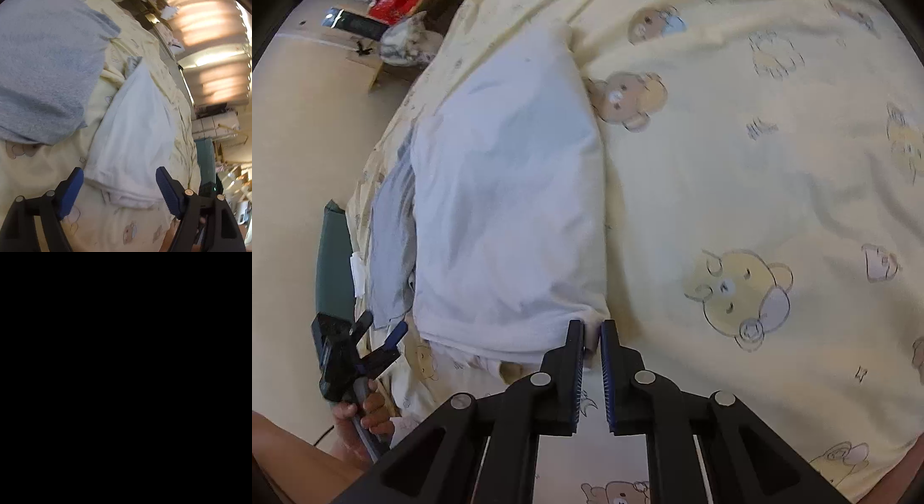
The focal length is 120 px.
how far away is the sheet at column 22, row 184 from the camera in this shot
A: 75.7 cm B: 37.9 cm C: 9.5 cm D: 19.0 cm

C

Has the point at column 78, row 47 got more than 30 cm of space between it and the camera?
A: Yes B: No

B

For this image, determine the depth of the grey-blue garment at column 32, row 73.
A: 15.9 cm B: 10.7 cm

B

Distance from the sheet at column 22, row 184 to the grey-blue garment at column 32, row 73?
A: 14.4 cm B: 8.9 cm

A

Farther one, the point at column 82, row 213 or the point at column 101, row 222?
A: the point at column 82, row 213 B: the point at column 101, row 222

B

